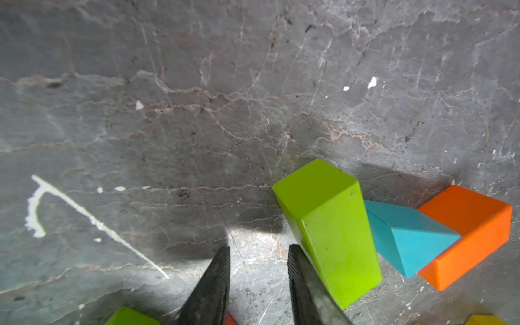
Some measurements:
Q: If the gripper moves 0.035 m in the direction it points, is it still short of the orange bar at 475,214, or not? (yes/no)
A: No.
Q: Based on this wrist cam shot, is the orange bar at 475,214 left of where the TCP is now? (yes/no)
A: No.
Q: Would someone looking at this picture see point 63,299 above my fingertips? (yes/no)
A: No.
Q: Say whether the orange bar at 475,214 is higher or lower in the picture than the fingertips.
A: Higher.
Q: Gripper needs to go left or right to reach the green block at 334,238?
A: Right.
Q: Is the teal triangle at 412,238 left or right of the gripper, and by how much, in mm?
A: Right by 74 mm.
